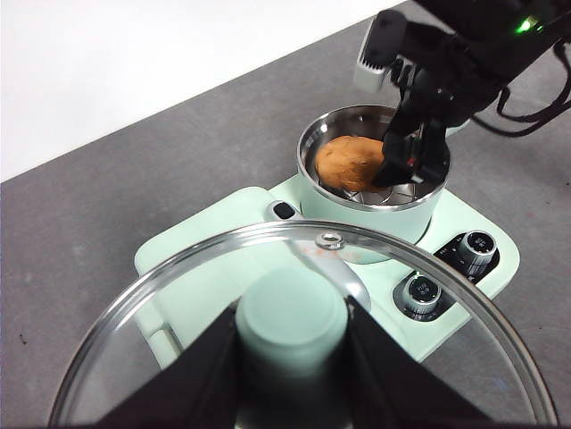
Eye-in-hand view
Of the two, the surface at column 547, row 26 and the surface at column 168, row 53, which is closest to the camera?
Closer: the surface at column 547, row 26
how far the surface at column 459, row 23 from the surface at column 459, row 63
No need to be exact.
They're about 0.04m apart.
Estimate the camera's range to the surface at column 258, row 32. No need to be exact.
It's 0.75m away.
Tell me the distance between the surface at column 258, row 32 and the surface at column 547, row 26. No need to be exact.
Around 0.57m.
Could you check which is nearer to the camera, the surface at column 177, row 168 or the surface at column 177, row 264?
The surface at column 177, row 264 is nearer.
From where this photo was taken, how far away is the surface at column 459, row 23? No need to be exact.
I'd say 0.27m.
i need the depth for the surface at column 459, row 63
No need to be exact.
Somewhere near 0.31m.
